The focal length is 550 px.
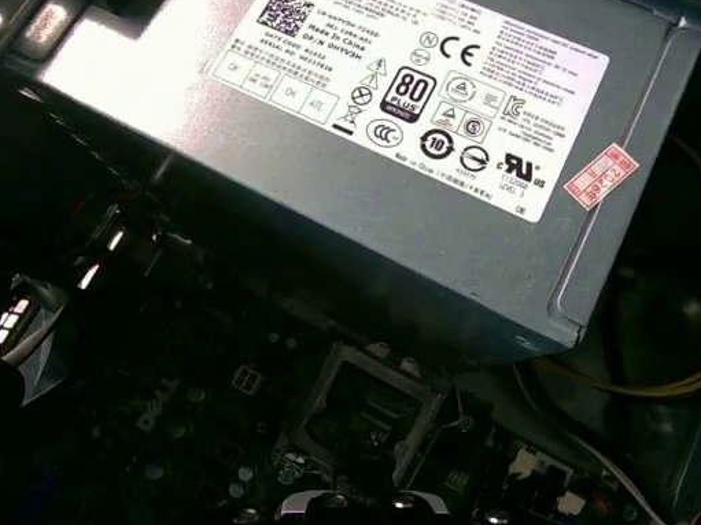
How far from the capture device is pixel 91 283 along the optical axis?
0.219 metres

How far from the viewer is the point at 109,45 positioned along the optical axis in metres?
0.122

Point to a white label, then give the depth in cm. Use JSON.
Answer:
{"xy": [416, 73], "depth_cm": 11.9}

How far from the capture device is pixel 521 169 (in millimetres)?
113

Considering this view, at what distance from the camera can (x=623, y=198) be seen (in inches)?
4.37

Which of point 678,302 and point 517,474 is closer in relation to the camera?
point 517,474

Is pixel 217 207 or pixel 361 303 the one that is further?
pixel 361 303

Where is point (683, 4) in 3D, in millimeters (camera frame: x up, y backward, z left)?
(57, -120, -73)

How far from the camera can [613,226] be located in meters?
0.110

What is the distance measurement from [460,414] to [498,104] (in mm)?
138

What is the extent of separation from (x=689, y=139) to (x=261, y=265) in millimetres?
159

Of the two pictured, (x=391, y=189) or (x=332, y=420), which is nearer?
(x=391, y=189)

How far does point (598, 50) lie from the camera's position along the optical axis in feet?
0.391

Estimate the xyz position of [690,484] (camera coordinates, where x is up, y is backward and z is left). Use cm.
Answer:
(-9.4, -23.6, -14.3)

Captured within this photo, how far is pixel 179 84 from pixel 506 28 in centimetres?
7.4

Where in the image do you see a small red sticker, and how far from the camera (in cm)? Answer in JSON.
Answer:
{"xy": [601, 178], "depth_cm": 11.2}

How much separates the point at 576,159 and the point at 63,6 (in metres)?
0.122

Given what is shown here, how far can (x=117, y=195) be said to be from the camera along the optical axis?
0.681 feet

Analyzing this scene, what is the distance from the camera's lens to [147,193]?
0.195 m
